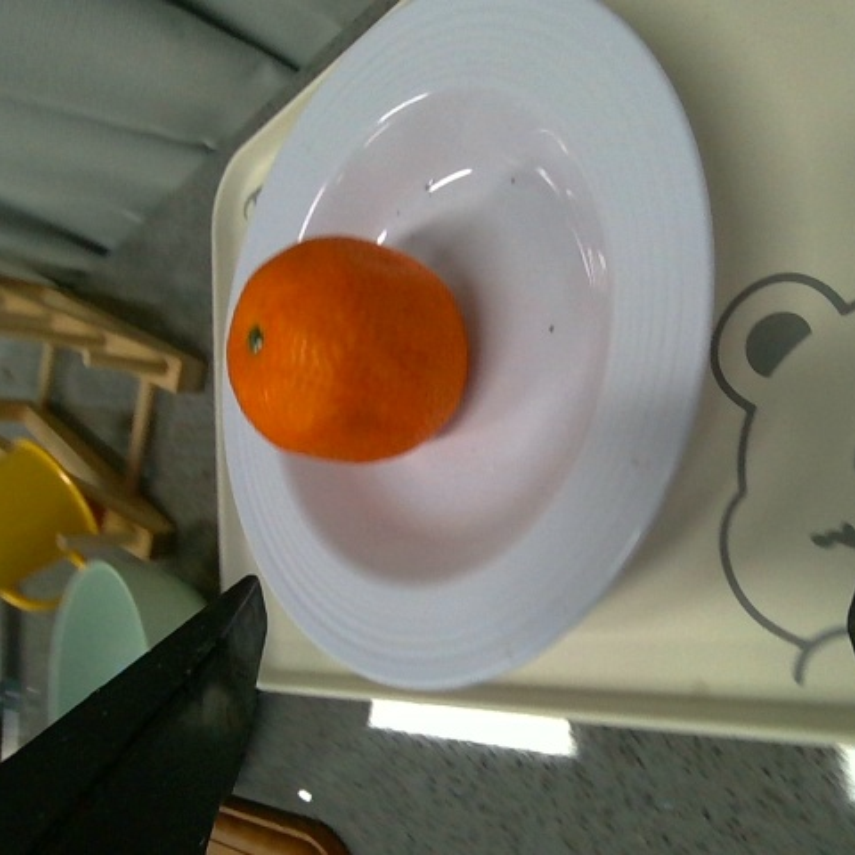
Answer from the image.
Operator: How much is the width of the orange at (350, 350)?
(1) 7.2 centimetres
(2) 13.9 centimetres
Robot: 1
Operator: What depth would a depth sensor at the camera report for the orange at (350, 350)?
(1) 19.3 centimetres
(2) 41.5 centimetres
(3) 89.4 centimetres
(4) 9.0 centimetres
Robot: 1
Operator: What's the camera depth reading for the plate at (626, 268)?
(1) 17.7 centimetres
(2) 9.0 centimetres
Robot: 1
